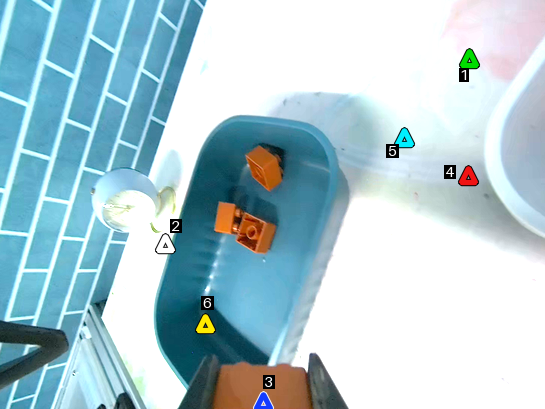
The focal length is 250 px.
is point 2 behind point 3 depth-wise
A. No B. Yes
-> B
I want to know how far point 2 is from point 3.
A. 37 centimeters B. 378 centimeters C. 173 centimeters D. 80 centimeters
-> A
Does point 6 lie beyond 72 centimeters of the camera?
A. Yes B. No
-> B
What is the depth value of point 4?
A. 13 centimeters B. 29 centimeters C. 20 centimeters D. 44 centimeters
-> C
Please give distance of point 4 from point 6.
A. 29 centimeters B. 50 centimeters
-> A
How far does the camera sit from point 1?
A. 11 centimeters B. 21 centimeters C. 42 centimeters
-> B
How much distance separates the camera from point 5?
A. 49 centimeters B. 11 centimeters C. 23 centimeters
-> C
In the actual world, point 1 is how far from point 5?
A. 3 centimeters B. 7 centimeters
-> B
